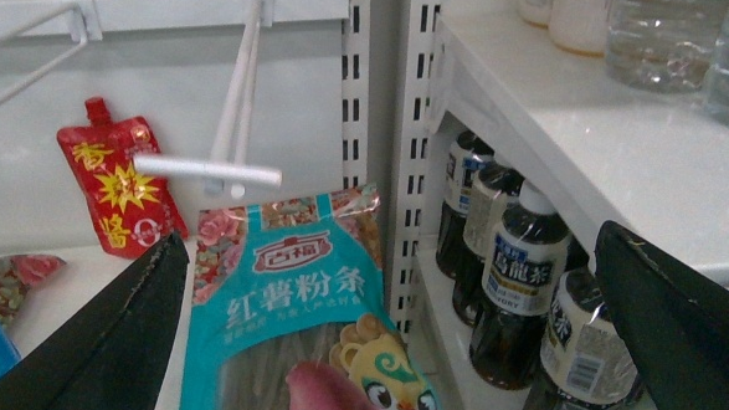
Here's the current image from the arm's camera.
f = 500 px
required lateral move for the shelf board at (652, 183)	right
range to the shelf board at (652, 183)	241 mm
